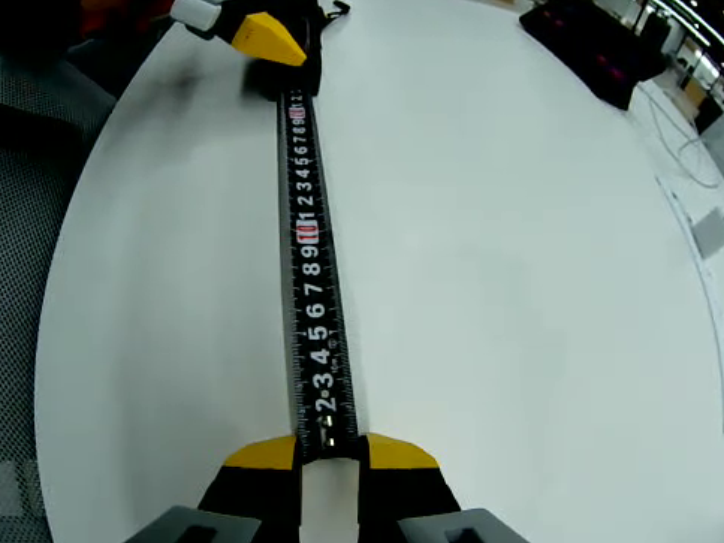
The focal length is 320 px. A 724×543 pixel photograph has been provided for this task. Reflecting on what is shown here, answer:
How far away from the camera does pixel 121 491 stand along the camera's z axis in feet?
0.32

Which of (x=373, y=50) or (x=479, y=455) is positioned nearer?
(x=479, y=455)

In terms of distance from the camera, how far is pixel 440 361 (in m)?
0.14

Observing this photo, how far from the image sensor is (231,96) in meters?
0.22

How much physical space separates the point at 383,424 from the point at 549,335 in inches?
3.99

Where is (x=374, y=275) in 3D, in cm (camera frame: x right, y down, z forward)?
(0.6, 0.2, 15.7)

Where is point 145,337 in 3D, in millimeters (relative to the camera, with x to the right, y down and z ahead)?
(-112, 34, 135)

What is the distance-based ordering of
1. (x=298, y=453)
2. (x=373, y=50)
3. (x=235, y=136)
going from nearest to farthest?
(x=298, y=453), (x=235, y=136), (x=373, y=50)

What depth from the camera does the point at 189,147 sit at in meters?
0.19

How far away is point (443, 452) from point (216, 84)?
1.048 feet

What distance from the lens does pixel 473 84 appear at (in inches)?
9.43

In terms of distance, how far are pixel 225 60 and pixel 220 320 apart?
0.898 feet

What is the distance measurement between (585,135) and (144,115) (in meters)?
0.42

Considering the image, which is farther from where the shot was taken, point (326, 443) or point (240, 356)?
point (240, 356)

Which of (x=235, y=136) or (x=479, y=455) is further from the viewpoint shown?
(x=235, y=136)

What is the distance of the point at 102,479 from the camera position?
9.8 cm

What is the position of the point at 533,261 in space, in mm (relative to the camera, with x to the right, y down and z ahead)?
(101, -7, 168)

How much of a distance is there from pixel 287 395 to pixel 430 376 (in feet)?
0.21

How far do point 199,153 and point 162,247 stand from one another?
0.08m

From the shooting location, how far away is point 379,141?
196mm

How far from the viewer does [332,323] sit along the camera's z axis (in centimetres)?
12.4

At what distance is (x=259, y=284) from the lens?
0.496ft

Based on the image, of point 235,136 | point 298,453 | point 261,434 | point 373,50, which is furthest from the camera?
point 373,50
